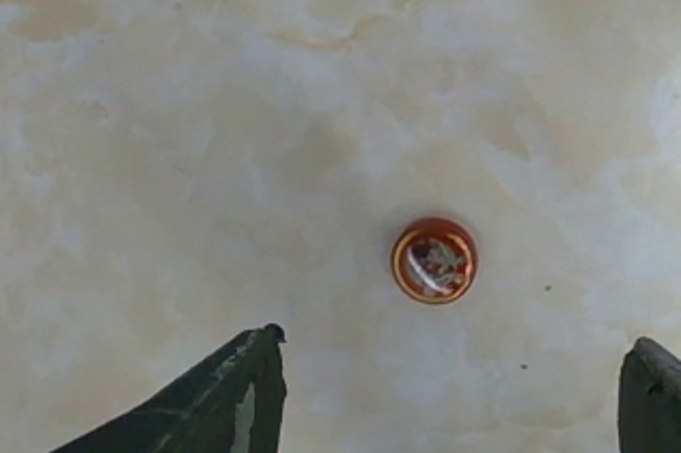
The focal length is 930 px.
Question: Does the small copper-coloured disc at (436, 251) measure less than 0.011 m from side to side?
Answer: No

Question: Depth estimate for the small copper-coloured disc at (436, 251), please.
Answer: 28.1 cm

